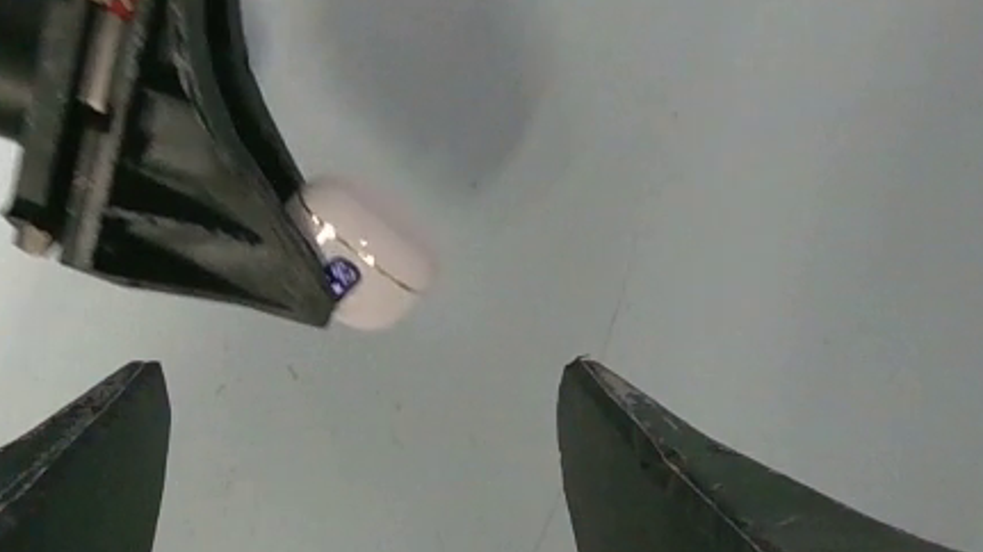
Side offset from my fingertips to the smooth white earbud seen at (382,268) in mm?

Right 5 mm

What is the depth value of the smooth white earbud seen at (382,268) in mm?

316 mm

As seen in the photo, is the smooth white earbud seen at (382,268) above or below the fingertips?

Above

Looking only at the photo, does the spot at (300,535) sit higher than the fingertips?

No

